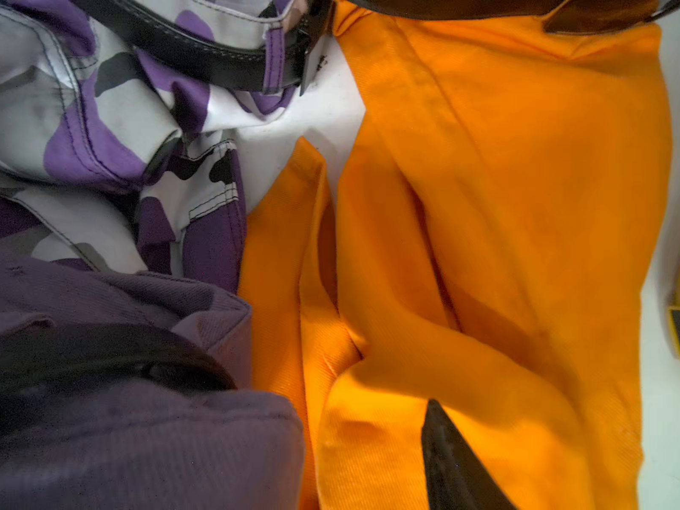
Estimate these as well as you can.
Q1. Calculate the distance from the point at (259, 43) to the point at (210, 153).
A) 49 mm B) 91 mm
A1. B) 91 mm

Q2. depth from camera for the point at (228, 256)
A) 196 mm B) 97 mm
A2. A) 196 mm

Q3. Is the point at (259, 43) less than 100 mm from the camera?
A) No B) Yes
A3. A) No

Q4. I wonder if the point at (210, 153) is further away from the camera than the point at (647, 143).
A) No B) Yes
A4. B) Yes

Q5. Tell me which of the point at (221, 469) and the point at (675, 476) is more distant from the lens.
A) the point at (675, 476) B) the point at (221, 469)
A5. A) the point at (675, 476)

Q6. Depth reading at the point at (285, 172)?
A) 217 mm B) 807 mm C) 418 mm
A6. A) 217 mm

